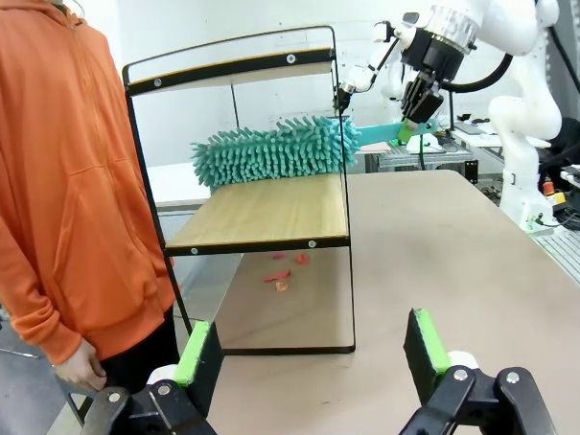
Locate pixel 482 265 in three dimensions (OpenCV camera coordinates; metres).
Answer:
(0.335, 0.083, 0.535)

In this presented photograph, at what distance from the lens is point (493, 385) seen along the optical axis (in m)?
0.084

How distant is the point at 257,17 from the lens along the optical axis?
3167 millimetres

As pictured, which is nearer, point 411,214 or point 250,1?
point 411,214

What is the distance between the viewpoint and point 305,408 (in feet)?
1.084

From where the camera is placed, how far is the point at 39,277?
1.428 ft

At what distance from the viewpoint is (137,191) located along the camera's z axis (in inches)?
24.73

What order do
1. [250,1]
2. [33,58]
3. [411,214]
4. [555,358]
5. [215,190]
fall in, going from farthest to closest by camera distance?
1. [250,1]
2. [411,214]
3. [215,190]
4. [33,58]
5. [555,358]

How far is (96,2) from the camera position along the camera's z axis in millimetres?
1430

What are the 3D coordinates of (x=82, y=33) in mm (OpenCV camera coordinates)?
(-400, -360, 520)

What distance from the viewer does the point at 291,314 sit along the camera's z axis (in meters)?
0.492

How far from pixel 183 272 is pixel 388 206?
1690mm

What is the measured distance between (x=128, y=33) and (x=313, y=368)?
7.397ft

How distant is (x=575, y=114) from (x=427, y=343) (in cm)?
396.1

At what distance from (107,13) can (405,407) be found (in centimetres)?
216.8

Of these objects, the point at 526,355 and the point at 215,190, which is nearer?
the point at 526,355

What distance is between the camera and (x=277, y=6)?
3111mm
